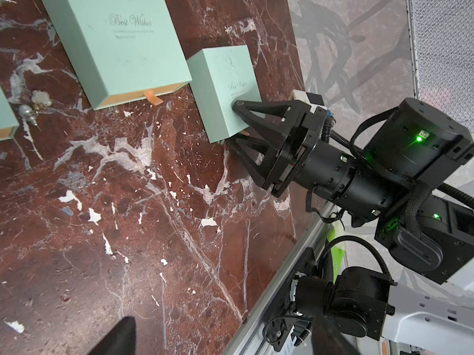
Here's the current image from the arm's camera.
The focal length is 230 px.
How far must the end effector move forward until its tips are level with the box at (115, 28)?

about 15.3 centimeters

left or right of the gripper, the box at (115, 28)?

left

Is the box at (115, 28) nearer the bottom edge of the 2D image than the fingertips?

no

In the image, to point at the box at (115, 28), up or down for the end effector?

up

